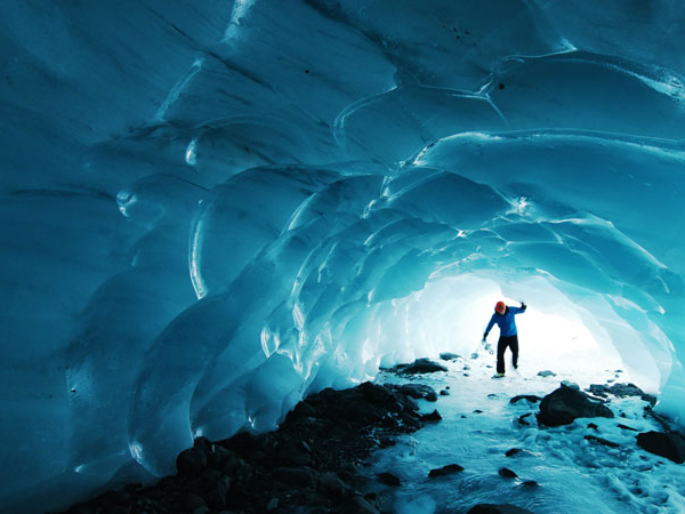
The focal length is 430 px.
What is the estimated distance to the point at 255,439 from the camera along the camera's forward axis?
4.67 m

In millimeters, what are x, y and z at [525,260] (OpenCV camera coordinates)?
(4123, 88, 9419)

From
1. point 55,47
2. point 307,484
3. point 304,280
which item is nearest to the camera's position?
point 55,47

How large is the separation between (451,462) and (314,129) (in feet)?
12.0

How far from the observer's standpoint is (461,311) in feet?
63.6

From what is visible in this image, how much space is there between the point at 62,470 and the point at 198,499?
3.00ft

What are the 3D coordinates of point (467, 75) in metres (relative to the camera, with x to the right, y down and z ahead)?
(0.90, -1.30, 3.04)

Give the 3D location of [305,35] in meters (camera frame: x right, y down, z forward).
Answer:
(-0.23, -1.41, 2.77)

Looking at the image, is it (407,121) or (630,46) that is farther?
(407,121)

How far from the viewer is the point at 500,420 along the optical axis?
6.13m

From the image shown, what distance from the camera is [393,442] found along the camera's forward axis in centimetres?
511

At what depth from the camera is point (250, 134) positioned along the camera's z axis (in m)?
3.44

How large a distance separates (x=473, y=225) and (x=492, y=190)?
127 cm

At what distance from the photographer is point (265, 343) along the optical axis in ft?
16.0

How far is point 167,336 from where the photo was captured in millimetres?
3559

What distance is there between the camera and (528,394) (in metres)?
7.68

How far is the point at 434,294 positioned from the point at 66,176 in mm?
12685

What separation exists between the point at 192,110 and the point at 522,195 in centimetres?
411

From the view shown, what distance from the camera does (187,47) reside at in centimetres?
245

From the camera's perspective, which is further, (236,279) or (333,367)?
(333,367)

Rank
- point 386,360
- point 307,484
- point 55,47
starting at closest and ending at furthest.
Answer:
point 55,47 < point 307,484 < point 386,360

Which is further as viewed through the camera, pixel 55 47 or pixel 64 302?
pixel 64 302

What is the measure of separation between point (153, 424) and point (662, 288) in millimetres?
6869
